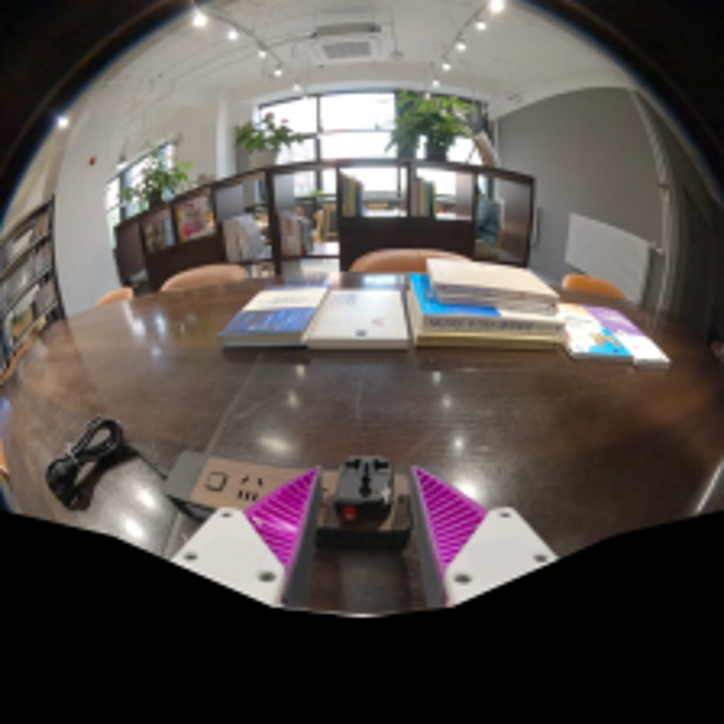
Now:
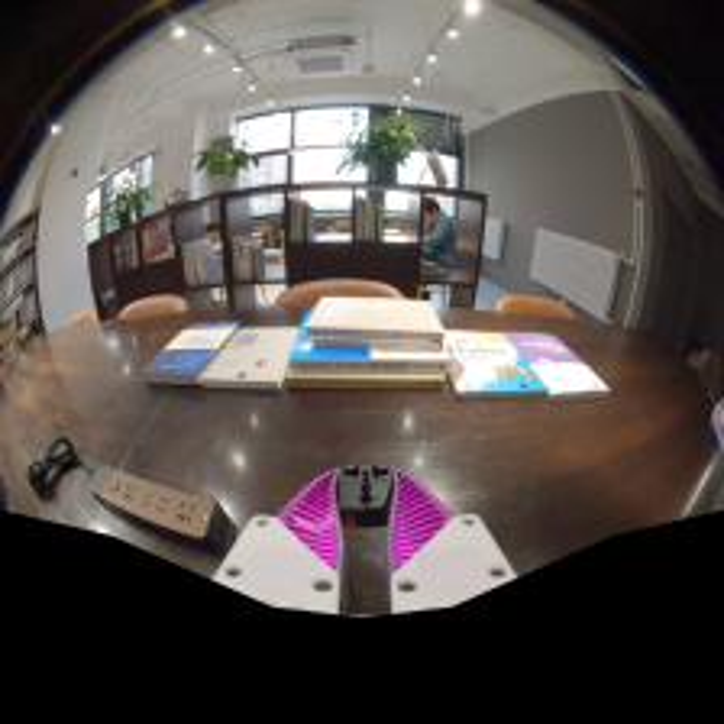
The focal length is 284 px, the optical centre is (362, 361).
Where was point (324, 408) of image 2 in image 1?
[465, 367]
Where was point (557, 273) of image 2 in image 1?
[592, 258]
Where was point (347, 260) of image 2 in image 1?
[400, 236]
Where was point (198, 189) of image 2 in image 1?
[225, 174]
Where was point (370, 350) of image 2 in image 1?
[497, 309]
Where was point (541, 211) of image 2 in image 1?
[573, 197]
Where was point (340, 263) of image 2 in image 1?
[396, 238]
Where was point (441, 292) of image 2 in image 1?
hidden
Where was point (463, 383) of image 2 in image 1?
[575, 345]
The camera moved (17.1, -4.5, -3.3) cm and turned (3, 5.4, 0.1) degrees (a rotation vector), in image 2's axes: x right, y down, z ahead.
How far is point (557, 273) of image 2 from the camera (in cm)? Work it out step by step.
In image 1: (592, 258)
Lens distortion: too large to triangulate
Depth by eye ~ 264.8 cm
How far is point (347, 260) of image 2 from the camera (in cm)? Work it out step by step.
In image 1: (400, 236)
Lens distortion: too large to triangulate
Depth by eye ~ 153.6 cm
